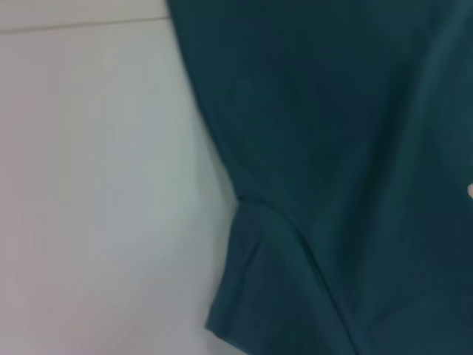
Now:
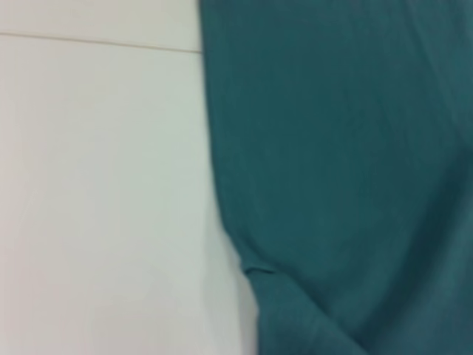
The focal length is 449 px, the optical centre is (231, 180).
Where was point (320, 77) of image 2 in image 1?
[279, 20]
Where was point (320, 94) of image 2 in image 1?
[282, 35]
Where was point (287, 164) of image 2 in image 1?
[268, 102]
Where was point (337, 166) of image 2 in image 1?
[308, 96]
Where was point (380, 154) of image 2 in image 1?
[341, 79]
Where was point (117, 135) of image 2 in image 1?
[122, 103]
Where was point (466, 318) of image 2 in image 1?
[426, 194]
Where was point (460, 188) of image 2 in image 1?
[407, 95]
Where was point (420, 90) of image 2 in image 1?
[363, 17]
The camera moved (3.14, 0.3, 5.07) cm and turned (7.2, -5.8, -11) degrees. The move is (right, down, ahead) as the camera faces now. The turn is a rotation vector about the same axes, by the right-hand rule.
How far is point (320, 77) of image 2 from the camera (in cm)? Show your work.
In image 1: (279, 20)
Lens distortion: small
Corrected for the turn = (279, 20) rotated by (-7.2, 5.8, 11) degrees = (347, 95)
Shift in x = 347 − 320 = 27 px
Pixels from centre = 347 − 231 = 116 px
Depth = (focal length × move right − pixels from centre × move ahead) / shift = (449 × 3.14 − 116 × 5.07) / 27 = (1409.86 − 588.12) / 27 = 821.74 / 27 = 30.4 cm
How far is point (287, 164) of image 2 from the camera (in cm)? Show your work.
In image 1: (268, 102)
Lens distortion: small
Corrected for the turn = (268, 102) rotated by (-7.2, 5.8, 11) degrees = (322, 171)
Shift in x = 322 − 287 = 35 px
Pixels from centre = 322 − 231 = 91 px
Depth = (focal length × move right − pixels from centre × move ahead) / shift = (449 × 3.14 − 91 × 5.07) / 35 = (1409.86 − 461.37) / 35 = 948.49 / 35 = 27.1 cm
